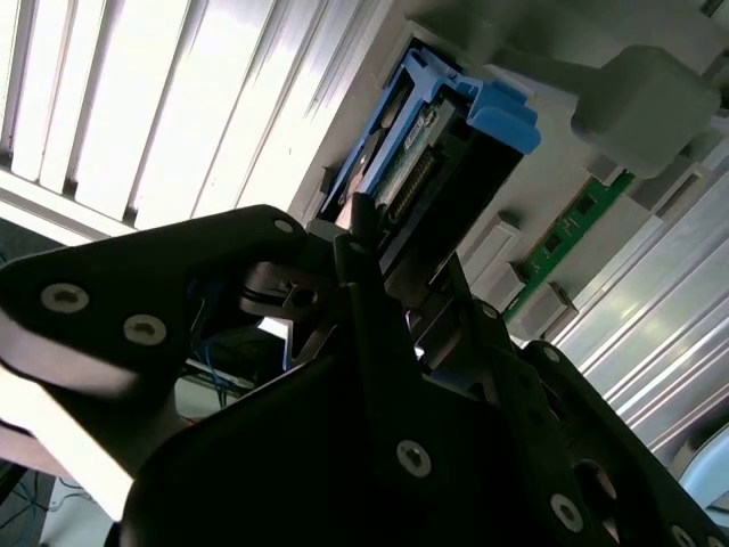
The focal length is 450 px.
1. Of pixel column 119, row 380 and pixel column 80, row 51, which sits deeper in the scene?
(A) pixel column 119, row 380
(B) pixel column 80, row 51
B
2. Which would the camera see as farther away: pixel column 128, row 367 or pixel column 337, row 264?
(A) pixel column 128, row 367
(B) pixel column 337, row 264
B
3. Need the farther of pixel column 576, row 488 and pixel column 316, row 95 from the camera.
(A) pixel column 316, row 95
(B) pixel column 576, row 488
A
